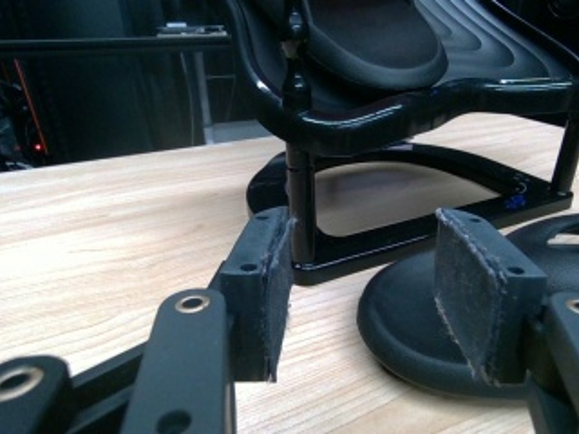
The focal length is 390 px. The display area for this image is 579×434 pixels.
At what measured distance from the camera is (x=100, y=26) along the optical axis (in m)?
1.431

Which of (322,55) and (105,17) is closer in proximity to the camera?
(322,55)

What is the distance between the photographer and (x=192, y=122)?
179.6cm

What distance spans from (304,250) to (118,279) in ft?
0.430

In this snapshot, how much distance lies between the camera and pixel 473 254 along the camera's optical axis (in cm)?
8.0

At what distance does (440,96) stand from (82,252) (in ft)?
0.927

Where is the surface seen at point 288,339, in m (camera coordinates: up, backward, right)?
(-0.067, -0.217, 0.000)

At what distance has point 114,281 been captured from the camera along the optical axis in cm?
27.8

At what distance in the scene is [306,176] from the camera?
0.760ft

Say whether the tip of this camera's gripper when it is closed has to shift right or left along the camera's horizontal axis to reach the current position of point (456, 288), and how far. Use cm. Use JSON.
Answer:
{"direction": "right", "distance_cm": 1.9}

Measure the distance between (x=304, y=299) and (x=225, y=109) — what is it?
65.23 inches

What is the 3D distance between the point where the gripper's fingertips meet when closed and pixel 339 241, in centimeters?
16.8

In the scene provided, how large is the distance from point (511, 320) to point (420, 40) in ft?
0.742

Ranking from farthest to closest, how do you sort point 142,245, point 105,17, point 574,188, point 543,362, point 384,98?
point 105,17 > point 574,188 > point 142,245 > point 384,98 > point 543,362

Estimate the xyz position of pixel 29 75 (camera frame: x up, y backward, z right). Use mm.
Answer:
(579, -1694, -1051)

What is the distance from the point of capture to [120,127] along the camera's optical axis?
1.643 meters

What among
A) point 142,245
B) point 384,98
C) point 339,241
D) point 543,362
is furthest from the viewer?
point 142,245

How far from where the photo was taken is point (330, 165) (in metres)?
0.449

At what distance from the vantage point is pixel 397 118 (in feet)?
0.700

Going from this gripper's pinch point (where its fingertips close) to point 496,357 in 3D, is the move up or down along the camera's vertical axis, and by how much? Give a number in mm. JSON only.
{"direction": "down", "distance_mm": 19}

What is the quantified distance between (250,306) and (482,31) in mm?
364

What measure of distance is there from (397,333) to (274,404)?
0.067 meters

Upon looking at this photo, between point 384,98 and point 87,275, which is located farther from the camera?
point 87,275

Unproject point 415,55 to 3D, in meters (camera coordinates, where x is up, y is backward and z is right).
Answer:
(0.101, -0.237, 0.078)

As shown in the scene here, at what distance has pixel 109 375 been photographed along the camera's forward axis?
66 mm

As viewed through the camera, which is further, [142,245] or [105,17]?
[105,17]

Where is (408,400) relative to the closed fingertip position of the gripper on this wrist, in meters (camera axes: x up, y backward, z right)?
(-0.077, -0.063, 0.034)
